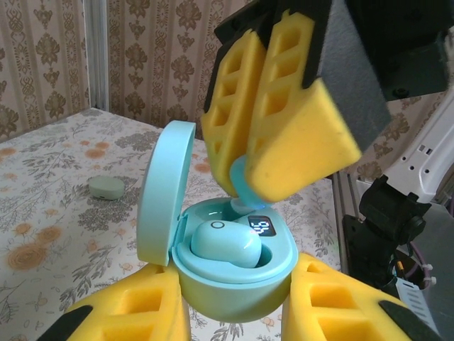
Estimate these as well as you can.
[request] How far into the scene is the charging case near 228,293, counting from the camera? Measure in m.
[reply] The camera is 0.07 m from the charging case near 228,293.
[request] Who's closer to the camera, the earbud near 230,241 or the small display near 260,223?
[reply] The earbud.
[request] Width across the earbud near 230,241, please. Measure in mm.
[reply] 12 mm
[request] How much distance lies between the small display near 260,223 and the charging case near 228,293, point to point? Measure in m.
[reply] roughly 0.03 m
